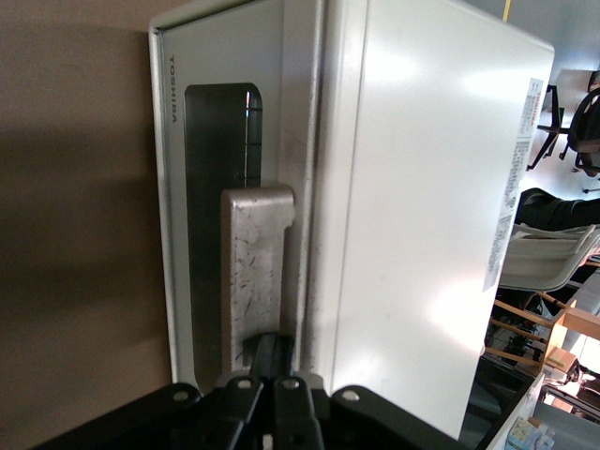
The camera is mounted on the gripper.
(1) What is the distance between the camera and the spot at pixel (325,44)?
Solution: 12.4 cm
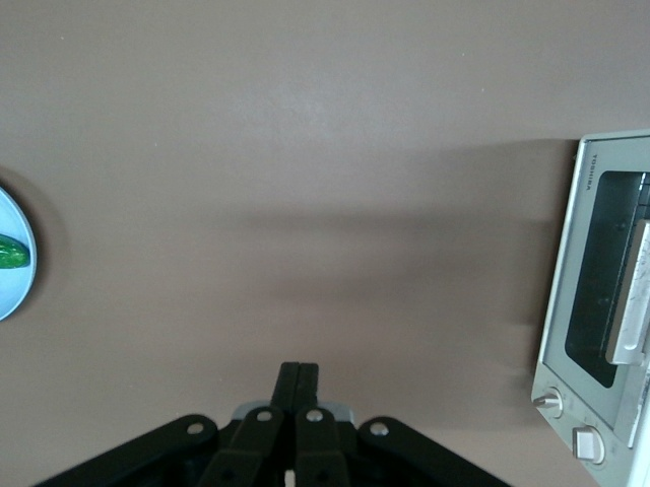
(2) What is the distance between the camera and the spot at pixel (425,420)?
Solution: 58.1 cm
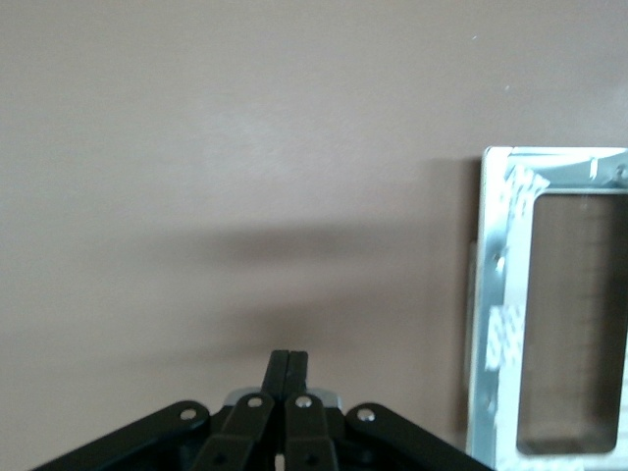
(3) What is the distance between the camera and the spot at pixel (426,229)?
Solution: 32.2 cm
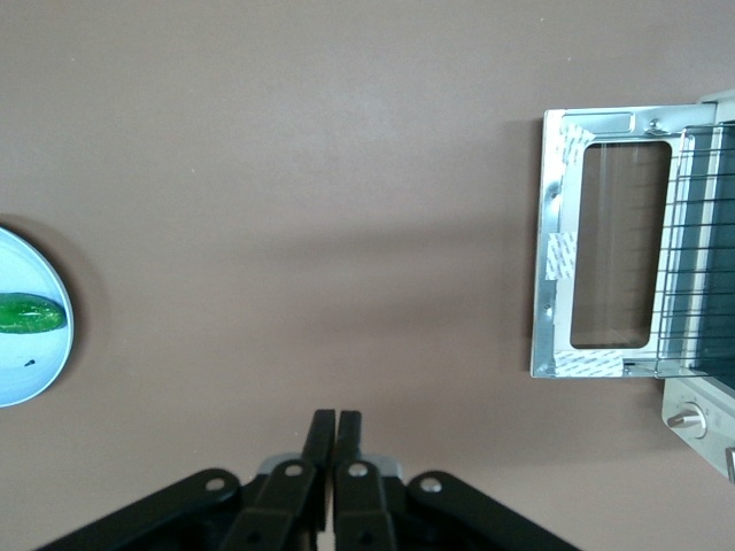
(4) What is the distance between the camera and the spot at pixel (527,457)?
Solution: 56.4 cm
